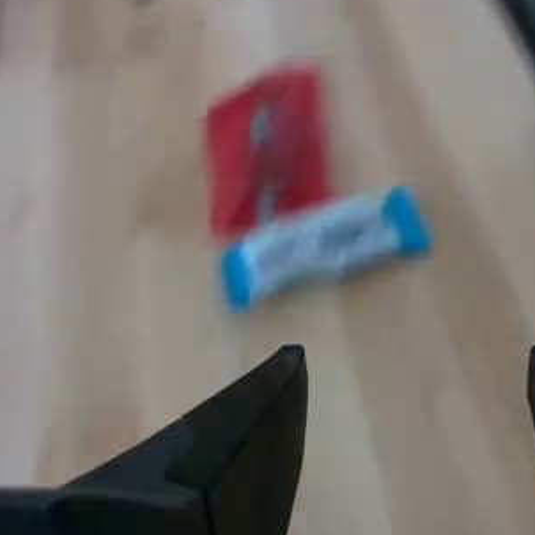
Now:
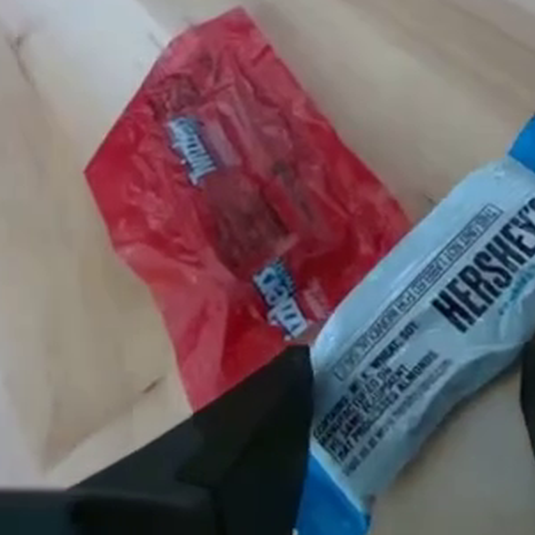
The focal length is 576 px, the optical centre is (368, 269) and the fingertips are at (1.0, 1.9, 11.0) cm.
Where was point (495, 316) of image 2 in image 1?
[335, 255]
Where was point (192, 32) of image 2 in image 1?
[284, 71]
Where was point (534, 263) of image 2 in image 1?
[361, 241]
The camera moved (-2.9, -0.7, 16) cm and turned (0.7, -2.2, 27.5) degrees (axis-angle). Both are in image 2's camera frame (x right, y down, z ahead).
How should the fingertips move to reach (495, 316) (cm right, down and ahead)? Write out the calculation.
Same point in image 1: (335, 255)
Lens distortion: small
Without the rotation = (335, 255) rotated by (-0.7, 2.2, -27.5) degrees = (355, 273)
Disparity in x = 355 - 495 = -140 px
Pixels from centre = 355 - 368 = -13 px
Depth = (focal length * move right - pixels from centre * move ahead) / disparity = (576 * (-2.9) - (-13) * 16) / (-140) = (-1670.4 - (-208)) / (-140) = -1462.4 / (-140) = 10.4 cm
Right of the camera = (x - centre x) * depth / focal length = (495 - 368) * 10.4 / 576 = 2.3 cm
Down from the camera = (y - centre y) * depth / focal length = (316 - 269) * 10.4 / 576 = 0.8 cm
Offset = (right, down, depth) - fingertips = (2.3, 0.8, 10.4) - (1.0, 1.9, 11.0) = (1.3, -1.1, -0.6) cm
Between the fingers? maybe
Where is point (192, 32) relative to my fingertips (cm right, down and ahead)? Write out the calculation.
Same point in image 1: (284, 71)
Lens distortion: small
Without the rotation = (284, 71) rotated by (-0.7, 2.2, -27.5) degrees = (227, 135)
Disparity in y = 135 - 32 = 103 px
Pixels from centre = 135 - 269 = -134 px
Depth = (focal length * move down - pixels from centre * move ahead) / disparity = (576 * (-0.7) - (-134) * 16) / 103 = (-403.2 - (-2144)) / 103 = 1740.8 / 103 = 16.9 cm
Right of the camera = (x - centre x) * depth / focal length = (192 - 368) * 16.9 / 576 = -5.2 cm
Down from the camera = (y - centre y) * depth / focal length = (32 - 269) * 16.9 / 576 = -7.0 cm
Offset = (right, down, depth) - fingertips = (-5.2, -7.0, 16.9) - (1.0, 1.9, 11.0) = (-6.2, -8.9, 5.9) cm
Between the fingers? no
